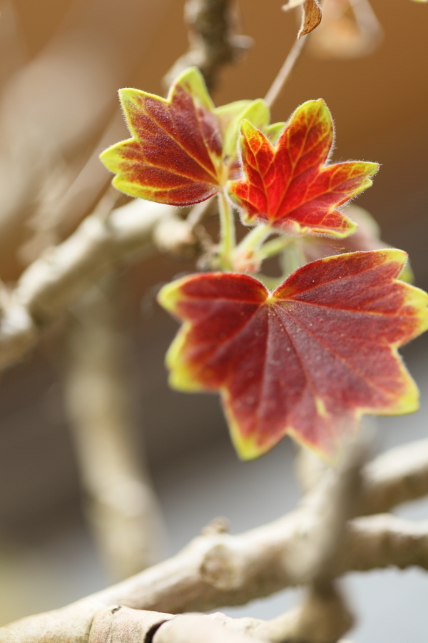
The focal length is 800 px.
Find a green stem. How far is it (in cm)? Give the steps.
Pixel: (226, 233)
Edge pixels: (223, 192), (227, 269)
Size in pixels = sqrt((227 - 223)^2 + (269 - 192)^2) = 77 px
Real size ≈ 1.3 cm
Distance from the camera = focal length * real size / size in pixels = 800 * 1.3 / 77 = 13.5 cm
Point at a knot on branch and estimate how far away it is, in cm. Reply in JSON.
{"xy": [222, 568], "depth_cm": 14.5}
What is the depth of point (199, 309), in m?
0.121
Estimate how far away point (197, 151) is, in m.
0.120
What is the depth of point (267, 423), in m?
0.125
